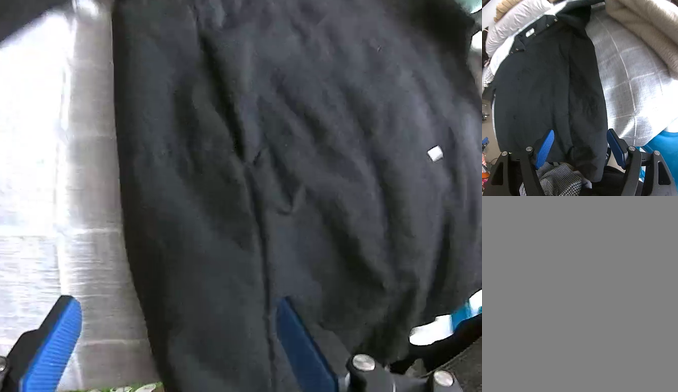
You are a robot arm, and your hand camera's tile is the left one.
In terms of distance to the camera, between the large black garment at 291,128 and the white checked bed cover at 29,204 the larger belongs to the large black garment.
The range from the camera to pixel 90,125 is 0.201 meters.
The vector from the white checked bed cover at 29,204 to the large black garment at 291,128 has a length of 0.194 meters.
Along the camera's viewing axis, pixel 15,64 is 0.196 meters out.
Of pixel 137,276 and pixel 180,109, the one nearer the lens is pixel 137,276.
Pixel 336,154 is at a depth of 0.234 meters.
